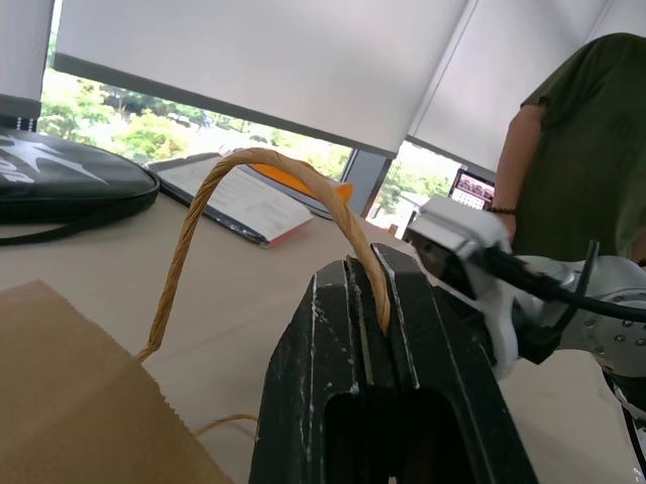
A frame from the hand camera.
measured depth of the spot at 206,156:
0.698 m.
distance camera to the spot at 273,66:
0.981 m.
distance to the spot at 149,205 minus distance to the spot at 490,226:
0.301 m.
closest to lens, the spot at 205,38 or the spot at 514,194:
The spot at 205,38.
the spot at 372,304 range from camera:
0.071 m.
